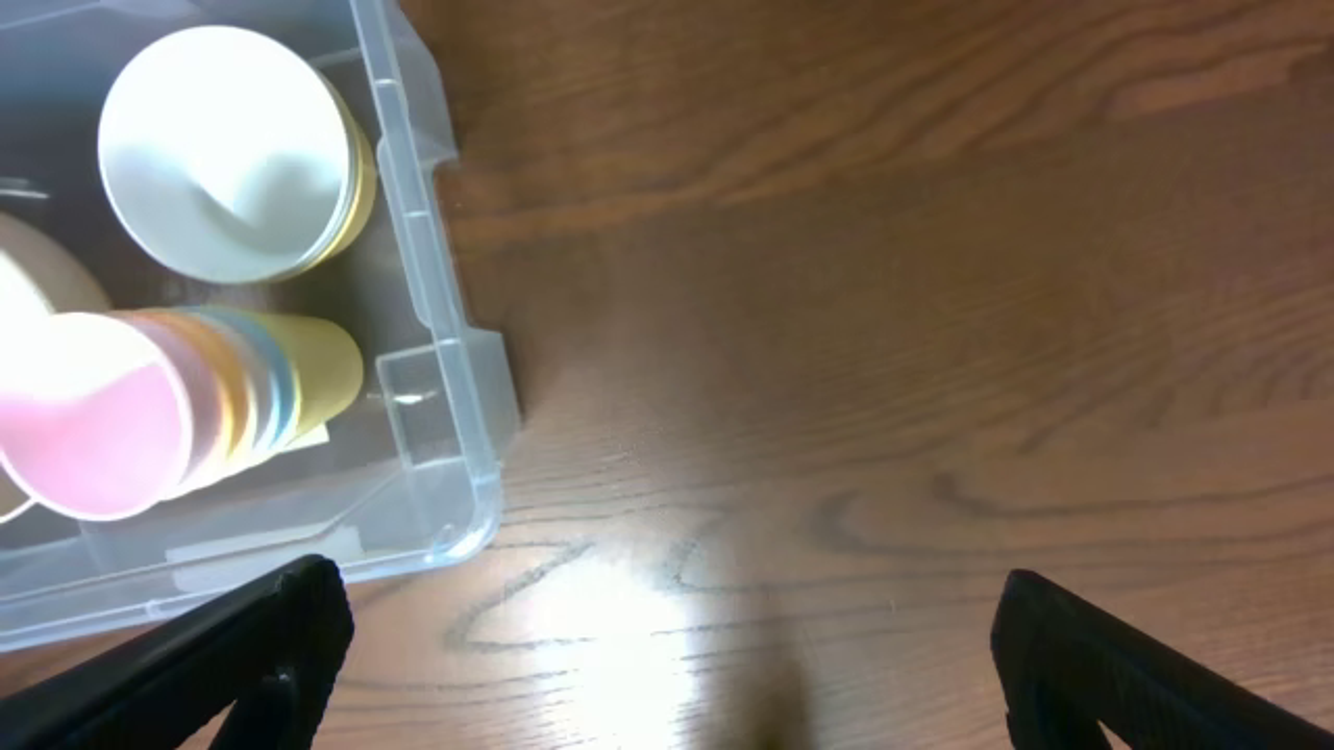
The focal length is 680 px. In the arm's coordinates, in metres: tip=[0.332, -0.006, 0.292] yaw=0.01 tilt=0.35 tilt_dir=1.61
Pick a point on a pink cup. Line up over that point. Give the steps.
Pink cup: pixel (94, 396)
Spot straight below the gripper: (670, 392)
Error right in the picture: about -0.206 m
Error up in the picture: about 0.014 m
Picture right, in the arm's axes = (cos(yaw), sin(yaw)) = (cos(0.01), sin(0.01)) = (1.000, 0.010)
Picture up, in the arm's axes = (-sin(yaw), cos(yaw)) = (-0.010, 1.000)
Move = error right * picture right + error up * picture up = -0.206 * (1.000, 0.010) + 0.014 * (-0.010, 1.000) = (-0.206, 0.012) m
New position = tip + move = (0.332, -0.006) + (-0.206, 0.012) = (0.126, 0.006) m
Distance to move = sqrt((-0.206)^2 + 0.012^2) = 0.206 m
Lined up already (within 0.02 m)? 0.206 >= 0.02, so no
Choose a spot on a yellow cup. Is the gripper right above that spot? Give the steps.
Yellow cup: pixel (317, 344)
Spot straight below the gripper: (670, 392)
Error right in the picture: about -0.175 m
Error up in the picture: about 0.030 m
Picture right, in the arm's axes = (cos(yaw), sin(yaw)) = (cos(0.01), sin(0.01)) = (1.000, 0.010)
Picture up, in the arm's axes = (-sin(yaw), cos(yaw)) = (-0.010, 1.000)
Move = error right * picture right + error up * picture up = -0.175 * (1.000, 0.010) + 0.030 * (-0.010, 1.000) = (-0.175, 0.028) m
New position = tip + move = (0.332, -0.006) + (-0.175, 0.028) = (0.157, 0.022) m
Distance to move = sqrt((-0.175)^2 + 0.028^2) = 0.177 m
Lined up (within 0.02 m)? 0.177 >= 0.02, so no
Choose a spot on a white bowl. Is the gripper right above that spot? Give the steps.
White bowl: pixel (224, 138)
Spot straight below the gripper: (670, 392)
Error right in the picture: about -0.238 m
Error up in the picture: about 0.138 m
Picture right, in the arm's axes = (cos(yaw), sin(yaw)) = (cos(0.01), sin(0.01)) = (1.000, 0.010)
Picture up, in the arm's axes = (-sin(yaw), cos(yaw)) = (-0.010, 1.000)
Move = error right * picture right + error up * picture up = -0.238 * (1.000, 0.010) + 0.138 * (-0.010, 1.000) = (-0.239, 0.136) m
New position = tip + move = (0.332, -0.006) + (-0.239, 0.136) = (0.093, 0.130) m
Distance to move = sqrt((-0.239)^2 + 0.136^2) = 0.275 m
Lined up (within 0.02 m)? 0.275 >= 0.02, so no
